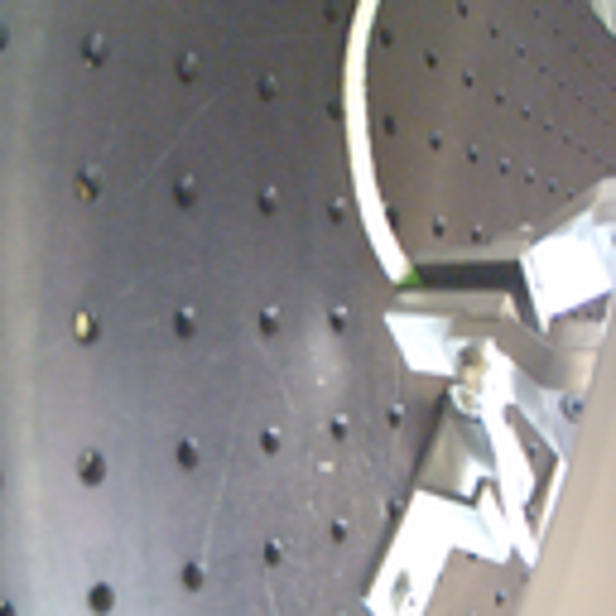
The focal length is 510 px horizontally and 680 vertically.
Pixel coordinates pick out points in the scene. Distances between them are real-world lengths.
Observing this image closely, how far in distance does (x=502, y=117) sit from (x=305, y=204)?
0.118m

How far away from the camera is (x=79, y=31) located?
0.103 m

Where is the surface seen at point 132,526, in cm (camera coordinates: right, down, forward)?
(-4.0, 3.8, 10.9)

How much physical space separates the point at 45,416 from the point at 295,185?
80 millimetres

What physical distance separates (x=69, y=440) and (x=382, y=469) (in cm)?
9.6

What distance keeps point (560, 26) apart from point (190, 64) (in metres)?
0.237

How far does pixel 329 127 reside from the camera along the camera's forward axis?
0.483ft

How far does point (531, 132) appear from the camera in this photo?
22.3cm

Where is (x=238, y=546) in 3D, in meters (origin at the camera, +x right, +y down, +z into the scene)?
(-0.017, 0.047, 0.126)

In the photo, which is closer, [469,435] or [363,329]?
[363,329]

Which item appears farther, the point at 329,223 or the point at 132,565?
the point at 329,223

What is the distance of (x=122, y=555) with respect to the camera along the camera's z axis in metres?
0.107

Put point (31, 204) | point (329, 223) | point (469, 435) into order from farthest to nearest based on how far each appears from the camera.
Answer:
point (469, 435) → point (329, 223) → point (31, 204)

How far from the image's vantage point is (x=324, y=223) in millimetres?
145

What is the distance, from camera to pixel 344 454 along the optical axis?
0.485 ft

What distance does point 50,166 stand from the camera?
0.328 feet

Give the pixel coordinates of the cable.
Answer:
(363, 146)

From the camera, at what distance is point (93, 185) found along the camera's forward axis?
10.7 cm
